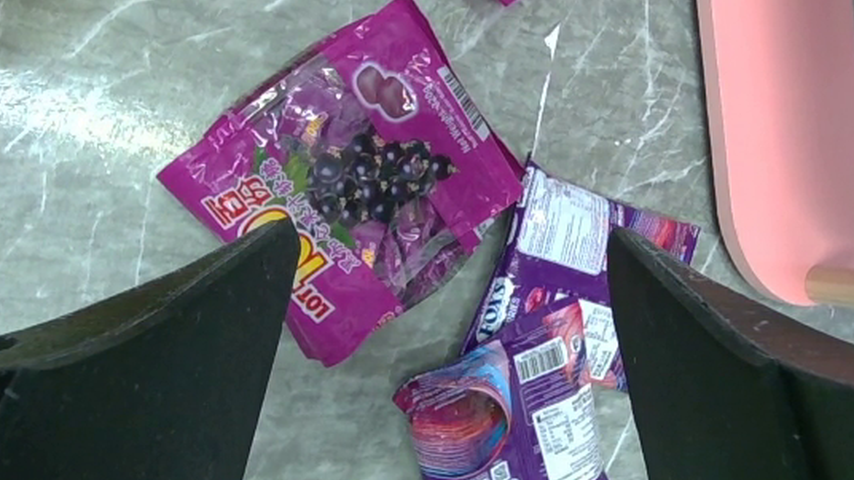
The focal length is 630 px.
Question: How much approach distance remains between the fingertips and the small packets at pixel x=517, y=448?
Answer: Around 26 mm

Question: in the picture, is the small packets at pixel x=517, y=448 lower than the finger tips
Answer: Yes

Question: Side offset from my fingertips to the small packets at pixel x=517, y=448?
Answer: Right: 32 mm

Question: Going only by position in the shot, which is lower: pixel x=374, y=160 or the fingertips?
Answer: The fingertips

